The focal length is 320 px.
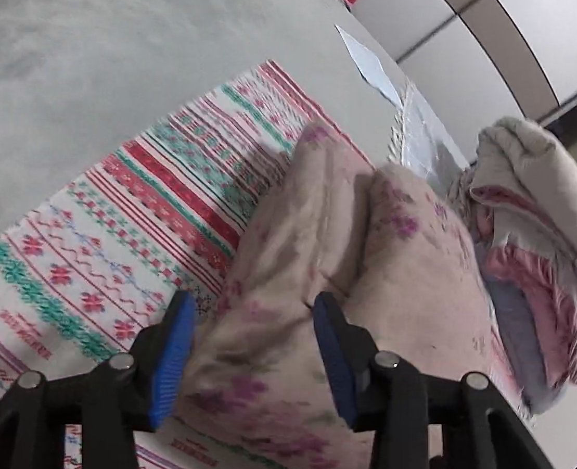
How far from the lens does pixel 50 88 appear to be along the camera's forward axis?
199mm

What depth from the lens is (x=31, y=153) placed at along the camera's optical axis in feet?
0.57

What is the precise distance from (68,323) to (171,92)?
250 millimetres

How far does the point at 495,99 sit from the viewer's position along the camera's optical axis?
5.424 ft

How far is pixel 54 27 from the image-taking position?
21.1 cm

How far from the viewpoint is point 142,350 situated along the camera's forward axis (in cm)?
8.0

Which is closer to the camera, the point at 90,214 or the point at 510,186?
the point at 90,214

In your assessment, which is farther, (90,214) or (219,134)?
(219,134)

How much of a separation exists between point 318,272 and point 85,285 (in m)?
0.16

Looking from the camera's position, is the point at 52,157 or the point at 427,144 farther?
the point at 427,144

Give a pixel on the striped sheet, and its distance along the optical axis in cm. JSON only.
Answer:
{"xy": [59, 267], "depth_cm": 16.8}

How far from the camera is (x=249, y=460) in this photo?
210mm

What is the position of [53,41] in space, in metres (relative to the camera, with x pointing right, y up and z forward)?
(-0.230, 0.192, 0.208)

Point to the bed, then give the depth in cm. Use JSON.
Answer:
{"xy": [85, 48], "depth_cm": 23.5}

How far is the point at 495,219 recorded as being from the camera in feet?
2.21

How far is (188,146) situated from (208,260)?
0.380ft

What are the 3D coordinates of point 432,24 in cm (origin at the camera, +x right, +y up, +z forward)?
(94.4, 128.4, 153.3)

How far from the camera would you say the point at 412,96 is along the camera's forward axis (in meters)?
1.13

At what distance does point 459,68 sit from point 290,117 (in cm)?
186.6
